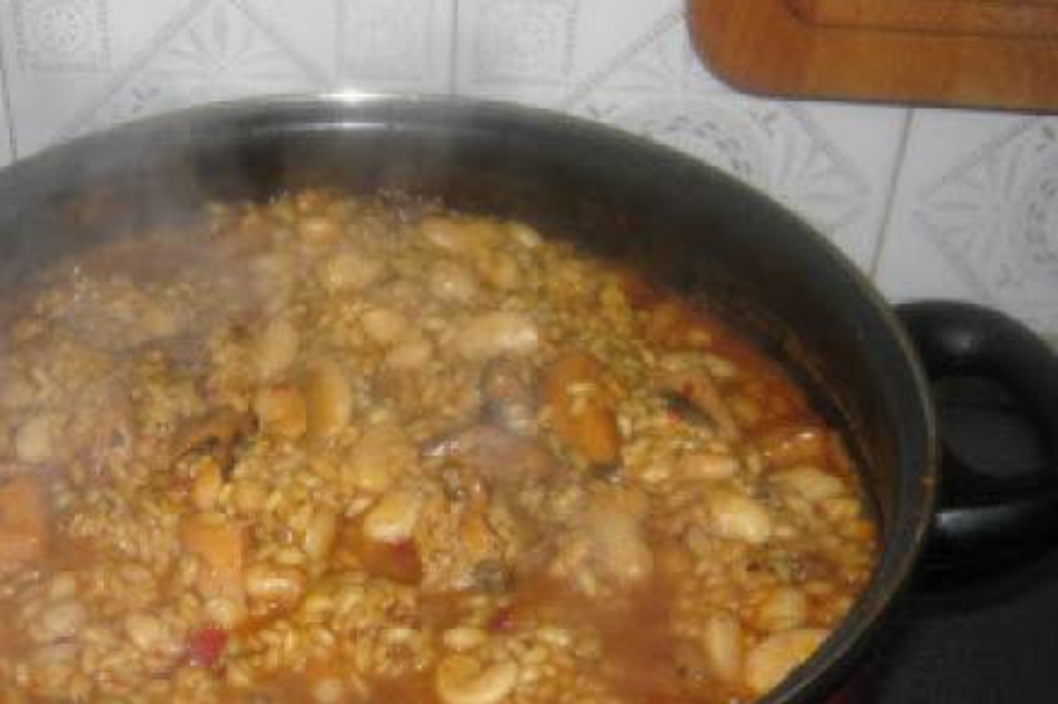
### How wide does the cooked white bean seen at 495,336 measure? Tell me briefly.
Edge to edge, the cooked white bean seen at 495,336 spans 1.3 cm.

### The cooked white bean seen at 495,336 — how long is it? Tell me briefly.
Tip to tip, the cooked white bean seen at 495,336 measures about 2.4 cm.

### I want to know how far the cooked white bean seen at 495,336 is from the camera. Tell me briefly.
Looking through the camera, the cooked white bean seen at 495,336 is about 64.5 cm away.

